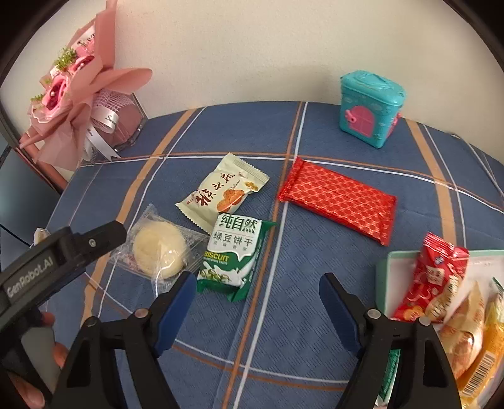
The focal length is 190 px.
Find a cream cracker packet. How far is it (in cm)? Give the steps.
Position in the image: (225, 190)
Edges: (192, 222), (251, 164)
Apparent span = √((251 − 192)² + (222 − 164)²) = 83 px
Physical span ≈ 8.9 cm
Depth = focal length × physical span / apparent span = 190 × 8.9 / 83 = 20.4 cm
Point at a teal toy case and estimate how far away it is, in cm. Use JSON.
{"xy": [370, 109], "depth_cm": 17.2}
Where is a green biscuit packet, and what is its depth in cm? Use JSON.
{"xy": [235, 256], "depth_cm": 15.3}
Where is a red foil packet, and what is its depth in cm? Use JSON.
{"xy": [339, 201], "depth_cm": 17.4}
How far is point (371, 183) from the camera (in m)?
0.186
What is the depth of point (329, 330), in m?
0.134
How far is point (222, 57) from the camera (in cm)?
24.1
